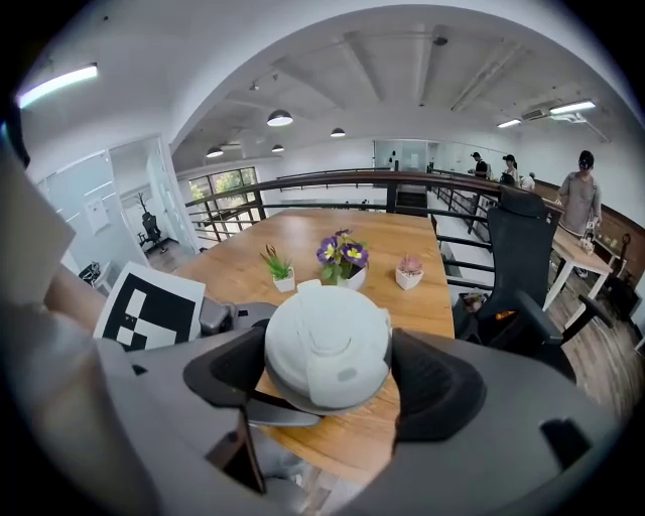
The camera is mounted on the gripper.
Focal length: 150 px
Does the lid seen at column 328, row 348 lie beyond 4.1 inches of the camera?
no
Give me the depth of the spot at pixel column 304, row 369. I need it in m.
Around 0.064 meters.
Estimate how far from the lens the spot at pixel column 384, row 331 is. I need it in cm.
The spot at pixel column 384, row 331 sits about 7.7 centimeters away.
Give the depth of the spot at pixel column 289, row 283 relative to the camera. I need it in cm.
The depth is 36.5 centimeters.
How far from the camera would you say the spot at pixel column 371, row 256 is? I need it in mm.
Roughly 480 millimeters from the viewpoint.
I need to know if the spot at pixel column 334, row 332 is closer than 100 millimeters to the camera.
yes
